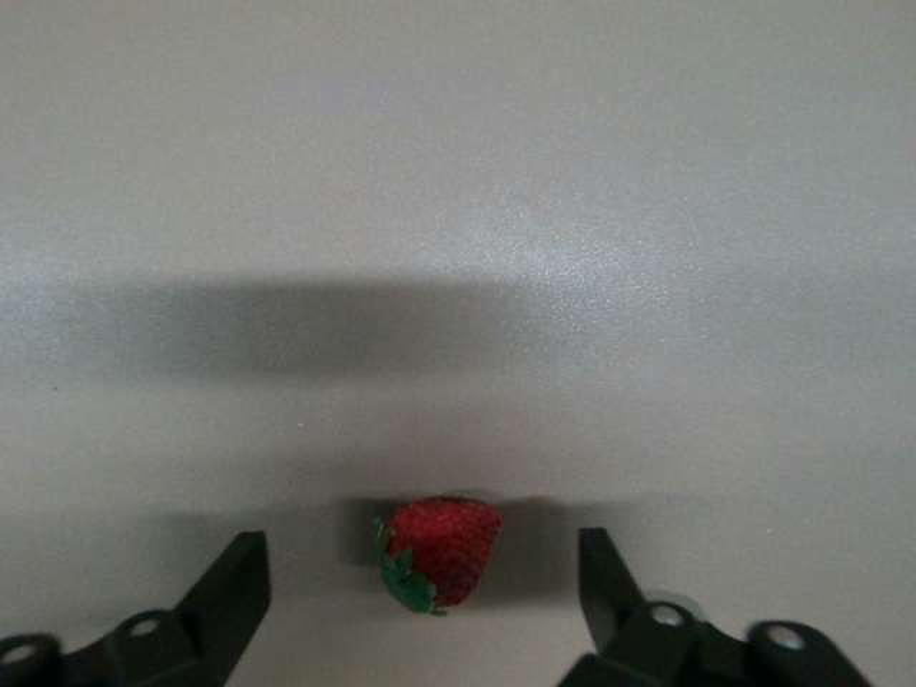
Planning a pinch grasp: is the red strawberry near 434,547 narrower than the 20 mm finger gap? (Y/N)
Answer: N.
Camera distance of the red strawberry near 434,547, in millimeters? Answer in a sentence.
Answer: The distance from the camera to the red strawberry near 434,547 is 152 mm.
